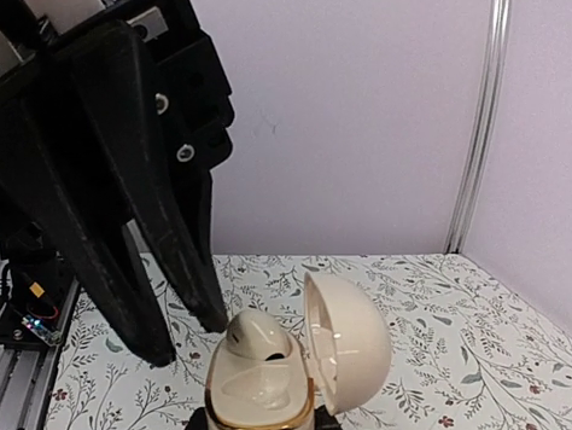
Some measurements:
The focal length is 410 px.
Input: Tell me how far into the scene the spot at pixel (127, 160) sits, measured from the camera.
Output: 3.3 in
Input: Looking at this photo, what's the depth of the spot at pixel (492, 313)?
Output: 23.0 in
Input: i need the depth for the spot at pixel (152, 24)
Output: 4.7 in
